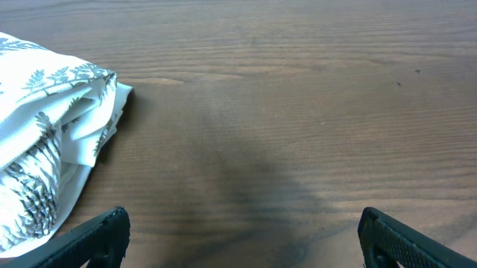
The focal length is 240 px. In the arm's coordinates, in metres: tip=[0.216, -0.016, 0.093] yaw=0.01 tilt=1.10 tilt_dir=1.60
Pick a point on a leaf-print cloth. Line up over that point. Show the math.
Leaf-print cloth: pixel (63, 96)
Where the gripper would land: (241, 263)
Offset right in the image ~ -0.119 m
Offset up in the image ~ 0.085 m
Image right, in the arm's axes = (cos(yaw), sin(yaw)) = (cos(0.01), sin(0.01)) = (1.000, 0.010)
Image up, in the arm's axes = (-sin(yaw), cos(yaw)) = (-0.010, 1.000)
Move = offset right * image right + offset up * image up = -0.119 * (1.000, 0.010) + 0.085 * (-0.010, 1.000) = (-0.120, 0.084) m
Goal = tip + move = (0.216, -0.016) + (-0.120, 0.084) = (0.096, 0.068) m
Length of the move = sqrt((-0.120)**2 + 0.084**2) = 0.146 m
Lined up already (within 0.02 m)? 0.146 >= 0.02, so no
